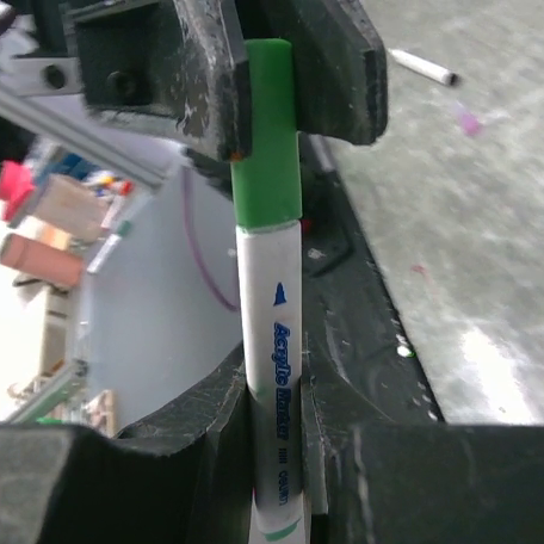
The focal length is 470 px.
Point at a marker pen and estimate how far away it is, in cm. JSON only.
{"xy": [267, 178], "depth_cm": 8.1}
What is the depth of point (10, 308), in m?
2.40
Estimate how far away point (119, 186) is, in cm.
88.4
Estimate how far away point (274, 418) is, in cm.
10.6
